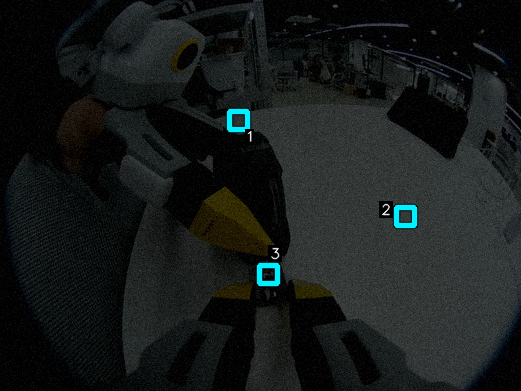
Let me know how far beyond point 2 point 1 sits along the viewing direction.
23.4 centimetres
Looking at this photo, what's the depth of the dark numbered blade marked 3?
11.4 centimetres
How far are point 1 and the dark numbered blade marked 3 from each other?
37.3 centimetres
